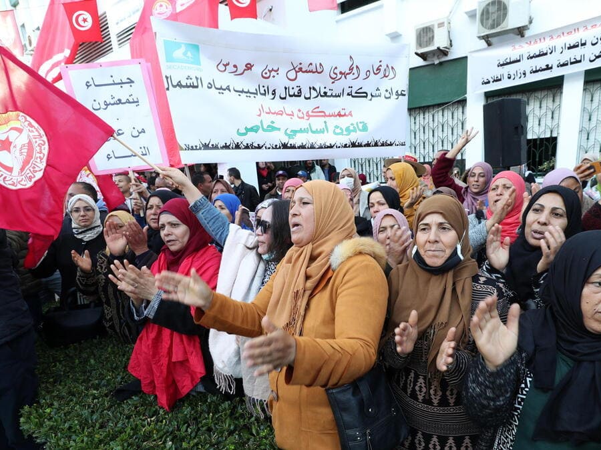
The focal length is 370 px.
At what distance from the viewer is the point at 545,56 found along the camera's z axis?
6102 mm

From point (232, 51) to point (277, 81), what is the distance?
0.51 m

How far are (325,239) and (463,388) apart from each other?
802 mm

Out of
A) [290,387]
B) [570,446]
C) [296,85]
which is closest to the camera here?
[570,446]

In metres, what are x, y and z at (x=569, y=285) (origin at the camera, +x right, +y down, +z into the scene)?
(0.96, 0.22, 1.23)

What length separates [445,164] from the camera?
3.97 meters

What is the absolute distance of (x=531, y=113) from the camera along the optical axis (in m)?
6.60

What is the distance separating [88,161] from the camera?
2.76 meters

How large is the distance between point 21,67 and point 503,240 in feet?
11.3

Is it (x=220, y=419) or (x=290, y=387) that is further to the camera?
(x=220, y=419)

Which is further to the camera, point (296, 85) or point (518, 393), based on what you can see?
point (296, 85)

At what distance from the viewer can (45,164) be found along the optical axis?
2681 millimetres

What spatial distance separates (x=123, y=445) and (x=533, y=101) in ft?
25.6

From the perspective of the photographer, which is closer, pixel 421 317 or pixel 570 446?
pixel 570 446

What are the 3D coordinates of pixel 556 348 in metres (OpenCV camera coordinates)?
(0.91, 0.44, 1.22)

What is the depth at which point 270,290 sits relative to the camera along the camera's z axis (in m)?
1.84

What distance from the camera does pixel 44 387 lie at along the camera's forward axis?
2.94 m

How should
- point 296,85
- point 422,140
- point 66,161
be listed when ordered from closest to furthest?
1. point 66,161
2. point 296,85
3. point 422,140

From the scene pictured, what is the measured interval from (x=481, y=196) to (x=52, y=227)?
3.93 meters

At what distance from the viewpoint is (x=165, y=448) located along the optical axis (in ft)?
6.97

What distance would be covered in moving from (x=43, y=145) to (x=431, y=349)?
2794 millimetres

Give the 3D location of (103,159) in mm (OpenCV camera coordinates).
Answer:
(-1953, -663, 3911)

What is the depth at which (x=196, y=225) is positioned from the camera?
255cm
